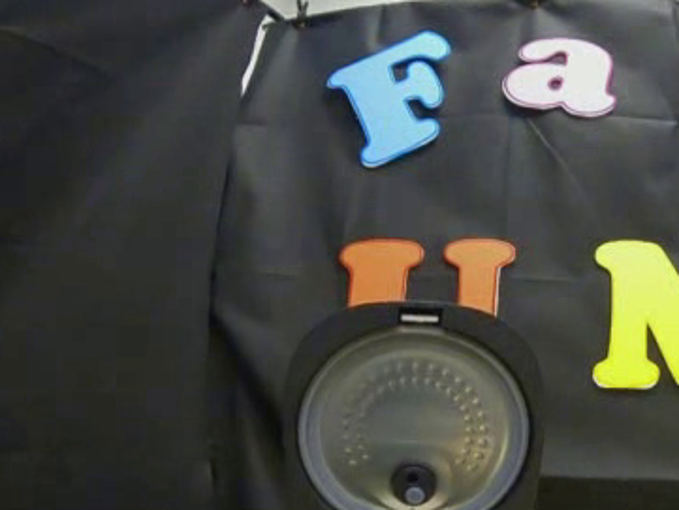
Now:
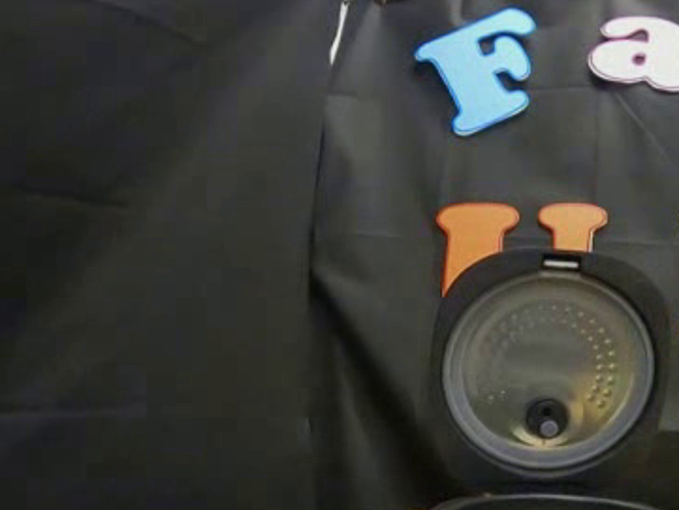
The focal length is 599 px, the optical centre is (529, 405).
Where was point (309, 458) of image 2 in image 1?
[210, 503]
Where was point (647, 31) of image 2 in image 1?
[566, 53]
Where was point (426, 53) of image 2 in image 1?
[338, 80]
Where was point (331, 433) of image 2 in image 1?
[235, 477]
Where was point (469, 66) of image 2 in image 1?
[380, 94]
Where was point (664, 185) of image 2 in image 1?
[577, 217]
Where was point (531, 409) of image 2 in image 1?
[396, 474]
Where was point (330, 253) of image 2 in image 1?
[231, 291]
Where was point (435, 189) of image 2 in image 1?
[341, 223]
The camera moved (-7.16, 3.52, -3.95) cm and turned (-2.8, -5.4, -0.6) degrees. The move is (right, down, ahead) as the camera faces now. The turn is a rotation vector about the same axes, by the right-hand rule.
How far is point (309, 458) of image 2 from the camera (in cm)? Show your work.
In image 1: (210, 503)
Lens distortion: too large to triangulate
Depth ≈ 111.8 cm
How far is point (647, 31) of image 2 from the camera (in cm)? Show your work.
In image 1: (566, 53)
Lens distortion: too large to triangulate
Depth ≈ 106.4 cm
